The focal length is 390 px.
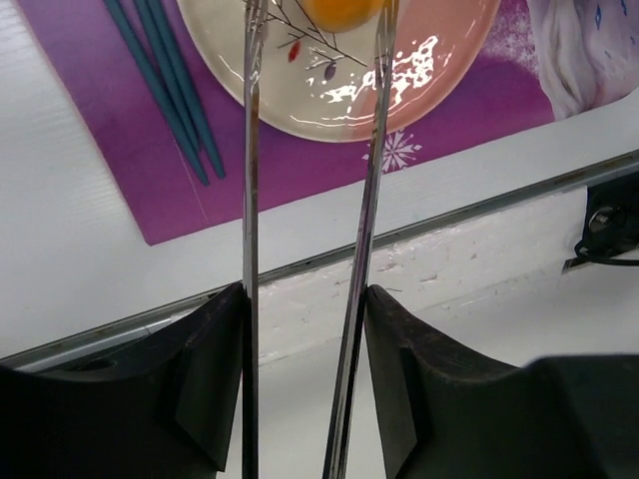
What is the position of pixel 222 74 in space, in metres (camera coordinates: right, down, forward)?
(-0.063, -0.108, 0.245)

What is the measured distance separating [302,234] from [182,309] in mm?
123

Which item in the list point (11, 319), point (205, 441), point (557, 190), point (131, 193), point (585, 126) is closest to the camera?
point (205, 441)

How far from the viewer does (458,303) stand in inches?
16.48

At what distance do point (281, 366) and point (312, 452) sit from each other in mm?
160

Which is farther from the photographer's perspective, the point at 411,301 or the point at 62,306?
the point at 411,301

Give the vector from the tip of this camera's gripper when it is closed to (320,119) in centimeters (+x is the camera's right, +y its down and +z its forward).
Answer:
(0.5, -10.4, 12.4)

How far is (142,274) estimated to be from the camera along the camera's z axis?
0.309 m

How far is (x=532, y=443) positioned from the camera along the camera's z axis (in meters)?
0.037

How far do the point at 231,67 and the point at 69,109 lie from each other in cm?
10.5

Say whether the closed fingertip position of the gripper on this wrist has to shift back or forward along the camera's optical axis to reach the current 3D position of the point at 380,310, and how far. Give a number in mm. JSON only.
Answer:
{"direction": "back", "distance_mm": 40}

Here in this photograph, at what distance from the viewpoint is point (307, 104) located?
0.267m

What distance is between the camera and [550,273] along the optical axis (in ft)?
1.430

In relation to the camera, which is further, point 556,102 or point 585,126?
point 585,126

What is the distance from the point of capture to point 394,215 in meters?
0.337

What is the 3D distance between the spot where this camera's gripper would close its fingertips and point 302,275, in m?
0.196

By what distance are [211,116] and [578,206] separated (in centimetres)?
35.0

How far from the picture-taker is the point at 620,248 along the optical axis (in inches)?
16.47

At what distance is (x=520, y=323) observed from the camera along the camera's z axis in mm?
464

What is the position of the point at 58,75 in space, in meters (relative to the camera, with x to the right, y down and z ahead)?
(-0.158, -0.102, 0.232)

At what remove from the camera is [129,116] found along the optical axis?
9.81 inches

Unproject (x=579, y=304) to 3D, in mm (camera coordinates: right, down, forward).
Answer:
(314, 73, 472)

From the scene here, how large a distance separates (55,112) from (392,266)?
0.921ft

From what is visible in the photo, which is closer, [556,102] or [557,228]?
[556,102]

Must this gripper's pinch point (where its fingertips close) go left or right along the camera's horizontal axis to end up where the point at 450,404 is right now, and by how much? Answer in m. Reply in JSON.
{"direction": "right", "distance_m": 0.023}

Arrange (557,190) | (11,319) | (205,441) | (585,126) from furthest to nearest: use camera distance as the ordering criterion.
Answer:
(557,190), (585,126), (11,319), (205,441)

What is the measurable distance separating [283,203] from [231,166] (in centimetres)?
4.8
